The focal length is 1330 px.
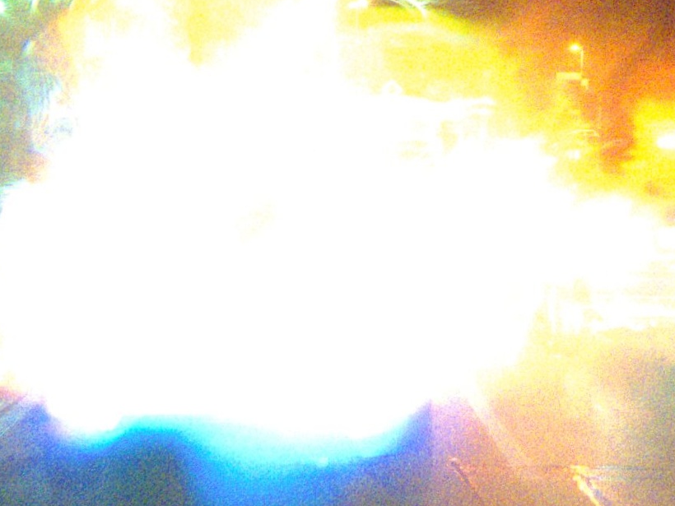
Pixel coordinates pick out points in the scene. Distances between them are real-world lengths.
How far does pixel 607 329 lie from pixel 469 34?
4060 cm

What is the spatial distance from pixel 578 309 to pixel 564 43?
3862cm

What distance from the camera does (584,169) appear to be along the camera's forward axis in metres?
9.84

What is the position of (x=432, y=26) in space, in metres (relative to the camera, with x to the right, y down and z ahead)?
(3.59, -8.12, 49.61)

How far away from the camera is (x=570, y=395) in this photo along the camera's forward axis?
8.90 m

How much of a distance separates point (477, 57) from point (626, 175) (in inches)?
1590

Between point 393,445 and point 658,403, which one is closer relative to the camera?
point 393,445

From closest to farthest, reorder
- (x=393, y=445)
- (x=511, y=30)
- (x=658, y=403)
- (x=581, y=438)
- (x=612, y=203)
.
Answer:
(x=393, y=445), (x=581, y=438), (x=658, y=403), (x=612, y=203), (x=511, y=30)

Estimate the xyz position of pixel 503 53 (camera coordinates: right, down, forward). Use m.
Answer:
(6.21, -7.15, 49.47)

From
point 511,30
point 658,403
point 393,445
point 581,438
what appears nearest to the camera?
point 393,445

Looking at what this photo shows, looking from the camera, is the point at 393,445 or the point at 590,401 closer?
the point at 393,445

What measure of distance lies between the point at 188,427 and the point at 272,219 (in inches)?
35.1

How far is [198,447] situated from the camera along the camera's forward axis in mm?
5545

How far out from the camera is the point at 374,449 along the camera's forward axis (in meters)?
5.64

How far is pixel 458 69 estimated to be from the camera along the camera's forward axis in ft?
150

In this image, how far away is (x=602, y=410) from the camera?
27.6 ft

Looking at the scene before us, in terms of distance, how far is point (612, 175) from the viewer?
32.2 feet

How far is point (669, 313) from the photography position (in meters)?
9.80

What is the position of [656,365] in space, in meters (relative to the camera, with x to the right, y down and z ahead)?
(2.35, 0.79, 9.92)

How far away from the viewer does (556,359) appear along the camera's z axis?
10.1m

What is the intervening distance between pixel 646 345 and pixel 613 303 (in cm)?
43

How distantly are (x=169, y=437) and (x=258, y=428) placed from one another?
15.1 inches

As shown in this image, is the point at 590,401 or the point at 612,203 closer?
the point at 590,401
